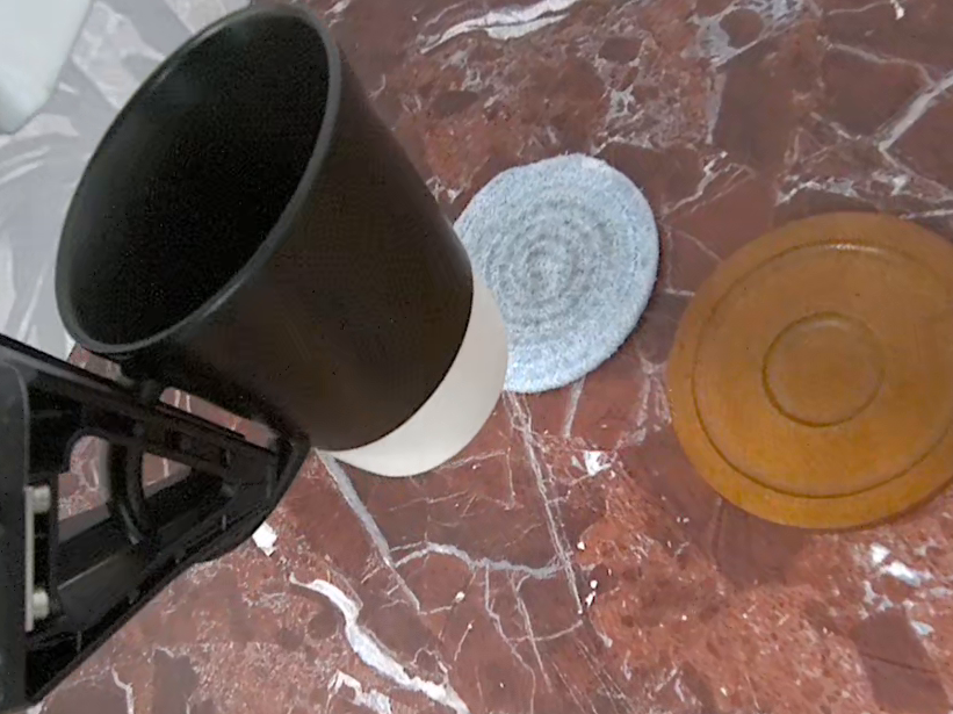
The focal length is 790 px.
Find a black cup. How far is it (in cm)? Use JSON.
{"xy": [275, 251], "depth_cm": 15.7}
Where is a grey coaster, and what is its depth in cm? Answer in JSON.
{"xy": [571, 274], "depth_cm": 34.3}
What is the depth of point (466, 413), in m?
0.229
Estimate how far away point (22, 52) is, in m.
0.136
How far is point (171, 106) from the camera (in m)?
0.212
